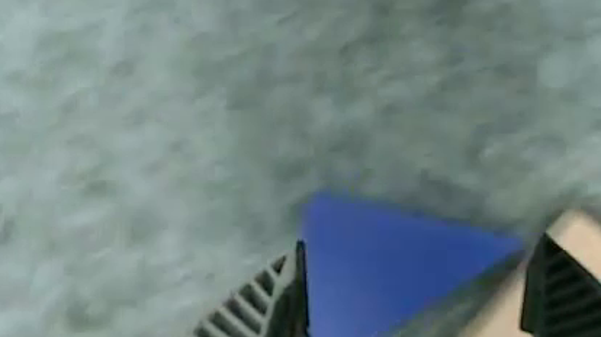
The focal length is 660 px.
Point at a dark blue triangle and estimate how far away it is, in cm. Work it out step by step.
Pixel: (378, 252)
Opposite edges: (332, 196), (410, 319)
Span in pixels = √((410 − 332)² + (319 − 196)²) = 146 px
Actual span ≈ 3.2 cm
Distance = focal length × actual span ÷ span in pixels = 660 × 3.2 ÷ 146 = 14.5 cm
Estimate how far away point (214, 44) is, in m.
0.142
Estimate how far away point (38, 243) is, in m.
0.143
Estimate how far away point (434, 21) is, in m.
0.143
